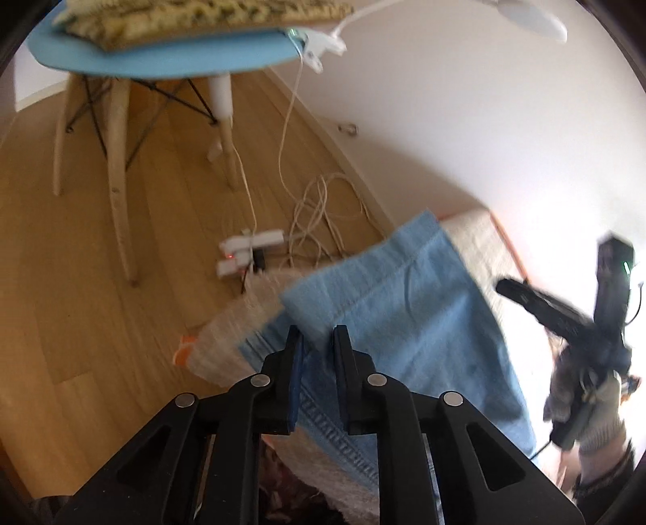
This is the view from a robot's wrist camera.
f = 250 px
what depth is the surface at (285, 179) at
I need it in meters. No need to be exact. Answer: 0.70 meters.
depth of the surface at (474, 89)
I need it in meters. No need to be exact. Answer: 0.43 meters.
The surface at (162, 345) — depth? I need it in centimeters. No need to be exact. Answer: 39 centimeters.
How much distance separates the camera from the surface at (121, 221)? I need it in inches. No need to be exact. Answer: 12 inches.
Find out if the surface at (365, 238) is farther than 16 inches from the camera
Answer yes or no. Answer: Yes.
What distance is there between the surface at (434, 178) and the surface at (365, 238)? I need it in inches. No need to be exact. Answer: 11 inches.
